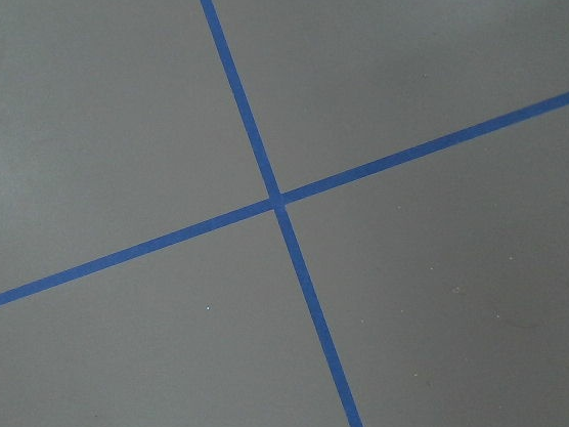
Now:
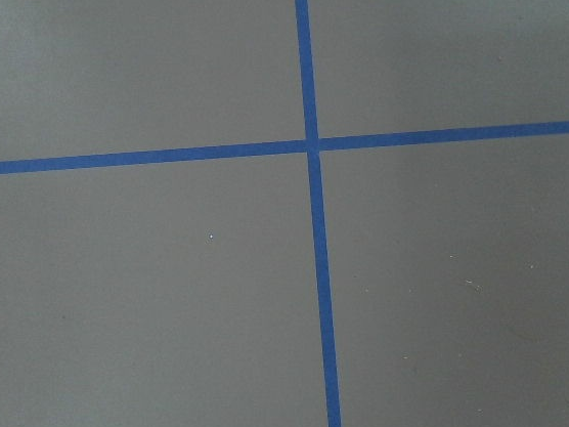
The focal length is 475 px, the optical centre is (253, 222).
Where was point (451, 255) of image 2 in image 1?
[432, 268]
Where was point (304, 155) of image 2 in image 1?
[272, 212]
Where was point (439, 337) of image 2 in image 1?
[442, 347]
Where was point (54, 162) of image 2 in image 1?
[54, 278]
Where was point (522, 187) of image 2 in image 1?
[480, 188]
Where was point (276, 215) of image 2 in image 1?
[261, 273]
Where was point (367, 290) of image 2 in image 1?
[363, 320]
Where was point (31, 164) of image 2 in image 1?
[34, 285]
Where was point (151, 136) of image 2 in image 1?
[132, 232]
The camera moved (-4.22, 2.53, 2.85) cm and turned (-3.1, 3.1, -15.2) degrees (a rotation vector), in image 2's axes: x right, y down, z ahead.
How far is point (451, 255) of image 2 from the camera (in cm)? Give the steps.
In image 1: (432, 268)
Lens distortion: small
Without the rotation = (432, 268) rotated by (3.1, -3.1, 15.2) degrees = (388, 283)
Disparity in x = 388 − 451 = -63 px
Pixels from centre = 388 − 253 = 135 px
Depth = (focal length × move right − pixels from centre × move ahead) ÷ disparity = (475 × (-4.22) − 135 × 2.85) ÷ (-63) = (-2004.5 − 384.75) ÷ (-63) = -2389.25 ÷ (-63) = 37.9 cm
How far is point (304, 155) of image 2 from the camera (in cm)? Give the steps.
In image 1: (272, 212)
Lens distortion: small
Without the rotation = (272, 212) rotated by (3.1, -3.1, 15.2) degrees = (252, 189)
Disparity in x = 252 − 304 = -52 px
Pixels from centre = 252 − 253 = -1 px
Depth = (focal length × move right − pixels from centre × move ahead) ÷ disparity = (475 × (-4.22) − (-1) × 2.85) ÷ (-52) = (-2004.5 − (-2.85)) ÷ (-52) = -2001.65 ÷ (-52) = 38.5 cm
